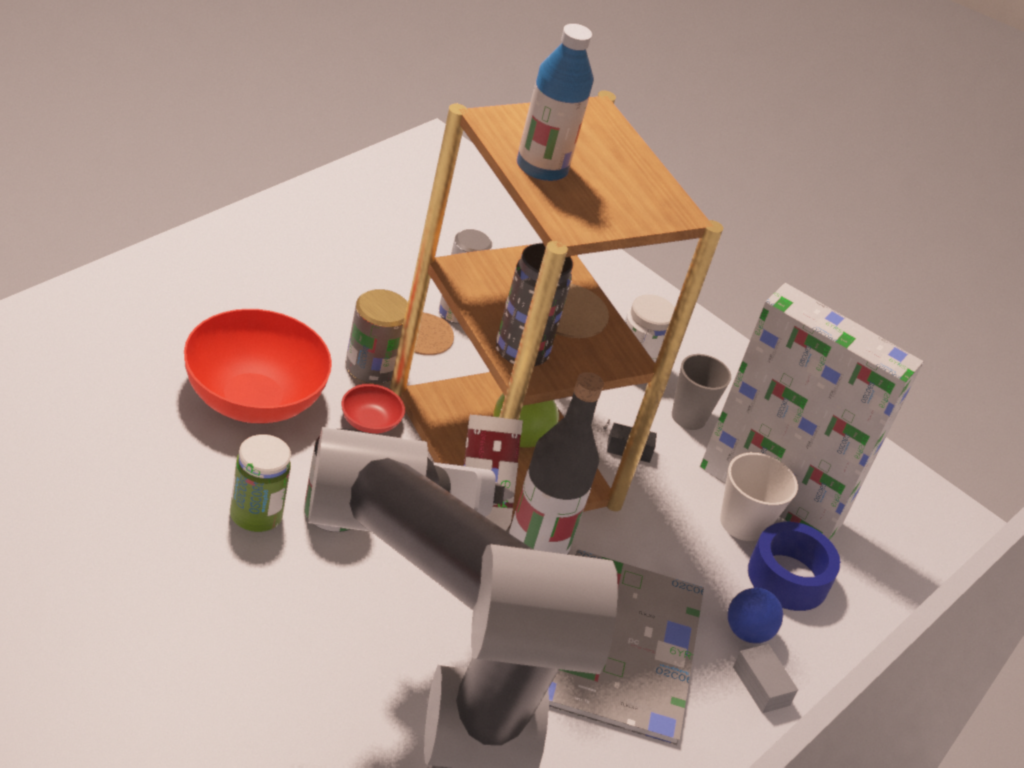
Which is farther away in this picture, the bottle @ 557,107 or the bowl @ 257,364? Tell me briefly.
The bowl is the farther one.
Which is farther away in this picture, pixel 634,347 or pixel 544,673? Tell me briefly.
Pixel 634,347 is the farther one.
Which is farther away in this picture, pixel 331,26 or the box @ 812,404? Tell me briefly.
Pixel 331,26 is the farther one.
Which is farther away in this picture, pixel 642,298 or pixel 184,538? Tell me briefly.
Pixel 642,298 is the farther one.
Pixel 228,362 from the bottle @ 557,107, distance? Tell me briefly.
That's roughly 2.1ft.
What's the distance from my viewpoint to pixel 561,403? Tell me briefly.
It's about 7.3ft away.
depth from camera for pixel 228,362
Tell me briefly.
Estimated at 7.0ft.
So how far is the bowl @ 257,364 from the box @ 812,404? Tell me briefly.
Straight line: 2.4ft.
